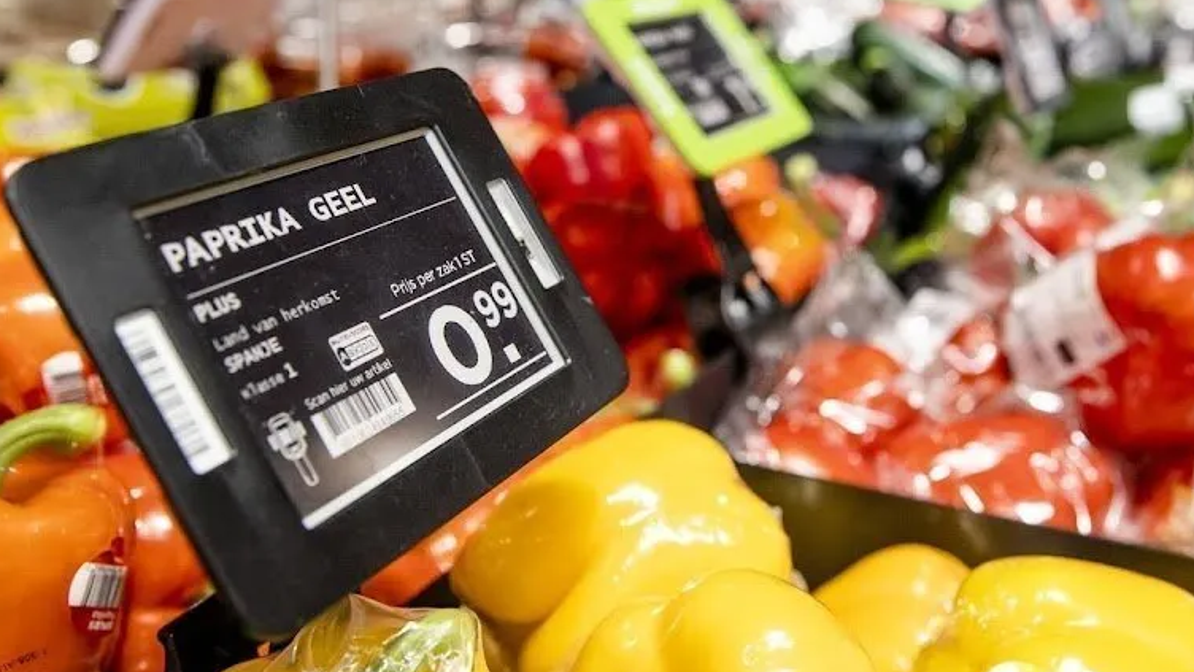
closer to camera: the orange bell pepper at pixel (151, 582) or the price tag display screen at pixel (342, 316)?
It's the price tag display screen.
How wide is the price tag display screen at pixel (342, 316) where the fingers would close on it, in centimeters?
Best guess: 8.5 centimeters.
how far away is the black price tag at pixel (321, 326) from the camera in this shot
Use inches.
Maybe 15.6 inches.
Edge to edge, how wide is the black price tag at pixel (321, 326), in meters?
About 0.120 meters across.
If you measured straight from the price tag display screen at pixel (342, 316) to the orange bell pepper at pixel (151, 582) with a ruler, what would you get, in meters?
Best guess: 0.131 meters.
